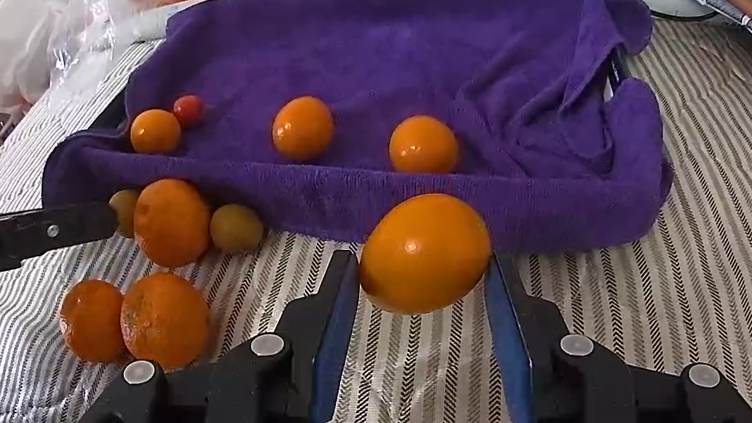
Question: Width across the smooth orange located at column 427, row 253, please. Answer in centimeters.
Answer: 4

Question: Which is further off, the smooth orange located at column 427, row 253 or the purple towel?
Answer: purple towel

